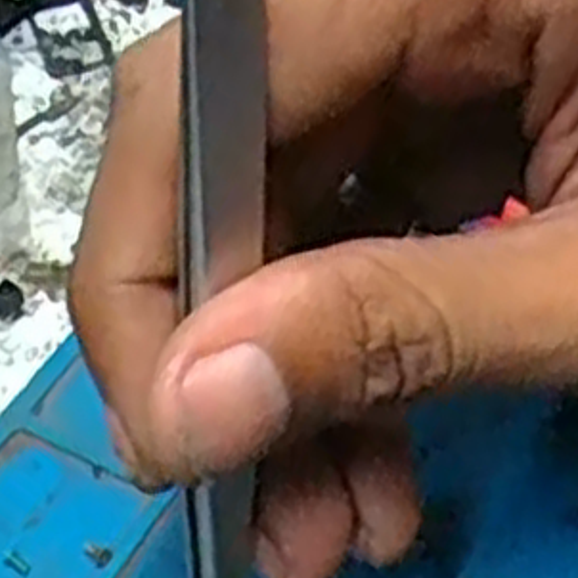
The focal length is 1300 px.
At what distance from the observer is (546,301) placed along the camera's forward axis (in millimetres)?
134

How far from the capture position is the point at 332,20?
128mm

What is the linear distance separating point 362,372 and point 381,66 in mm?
31

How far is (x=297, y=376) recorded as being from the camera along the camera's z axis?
5.07 inches

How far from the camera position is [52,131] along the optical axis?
0.868 ft

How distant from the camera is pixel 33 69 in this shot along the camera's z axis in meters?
0.277

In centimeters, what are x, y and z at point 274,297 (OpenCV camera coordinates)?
(-0.1, 0.1, 12.9)

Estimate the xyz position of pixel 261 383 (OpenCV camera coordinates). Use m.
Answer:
(-0.003, 0.009, 0.126)

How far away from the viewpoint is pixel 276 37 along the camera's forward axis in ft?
0.421

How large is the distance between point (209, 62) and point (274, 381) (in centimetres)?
3.1

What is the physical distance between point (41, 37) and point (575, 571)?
6.55 inches

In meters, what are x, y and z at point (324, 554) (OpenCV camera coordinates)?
(0.004, 0.030, 0.150)

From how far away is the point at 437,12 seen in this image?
0.420 ft

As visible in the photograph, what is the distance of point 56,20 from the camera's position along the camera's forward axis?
0.949ft

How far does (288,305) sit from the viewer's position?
12.9 centimetres
